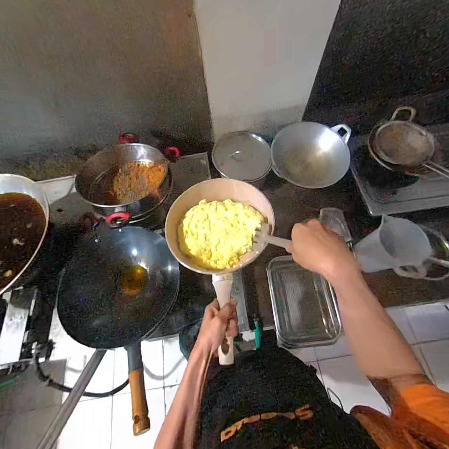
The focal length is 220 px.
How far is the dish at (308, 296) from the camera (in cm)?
80.3
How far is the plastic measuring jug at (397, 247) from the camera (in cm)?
76.7
